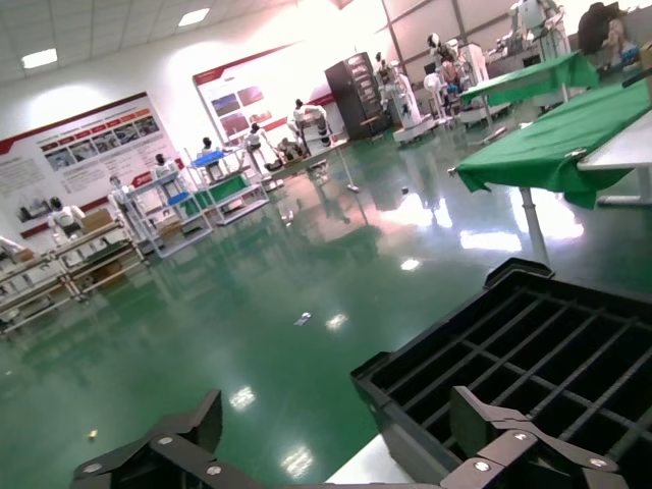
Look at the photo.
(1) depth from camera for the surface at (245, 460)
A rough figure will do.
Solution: Approx. 1.8 m
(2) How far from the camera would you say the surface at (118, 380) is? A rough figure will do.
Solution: Approx. 3.0 m
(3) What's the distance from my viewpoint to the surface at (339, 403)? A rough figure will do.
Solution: Approx. 1.8 m
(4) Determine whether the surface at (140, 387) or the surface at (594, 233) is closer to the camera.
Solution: The surface at (594, 233)
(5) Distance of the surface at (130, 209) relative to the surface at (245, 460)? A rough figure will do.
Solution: Approx. 5.5 m
